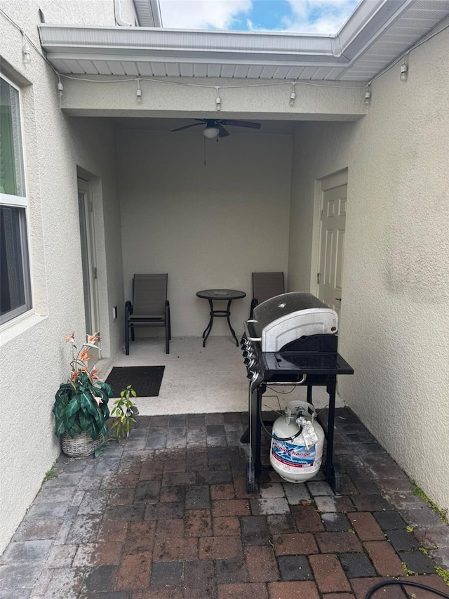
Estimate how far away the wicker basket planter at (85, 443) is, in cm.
258.8
